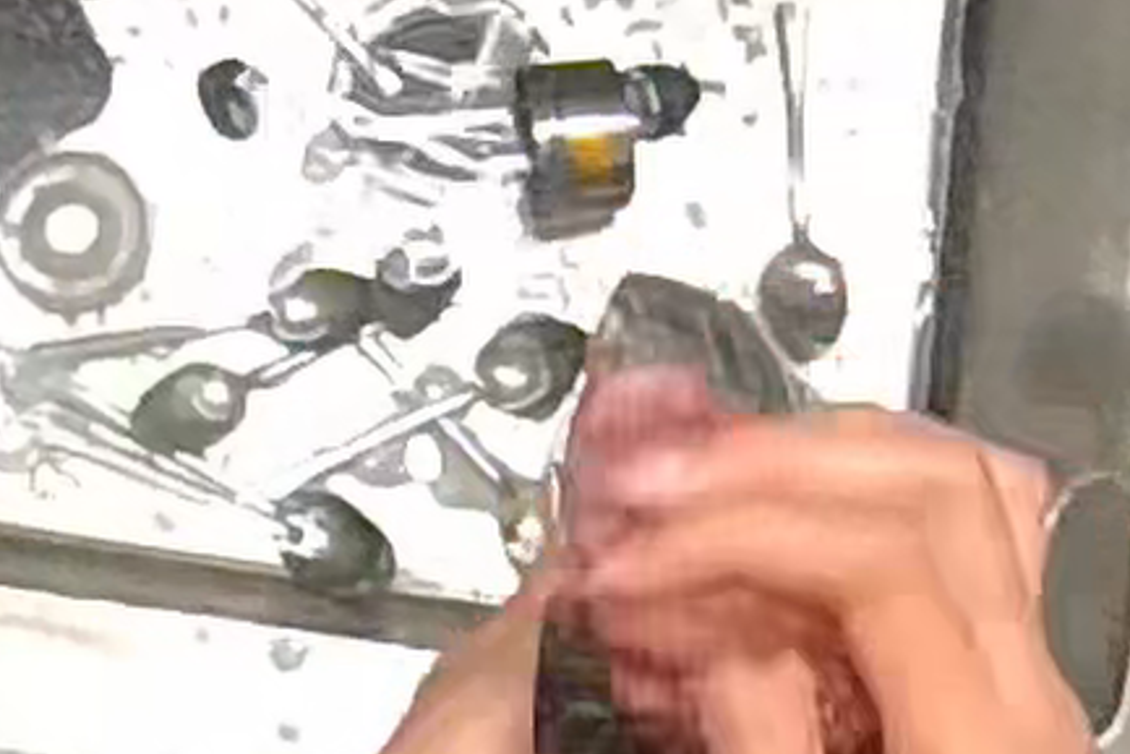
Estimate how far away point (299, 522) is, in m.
0.917
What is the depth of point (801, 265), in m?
0.914
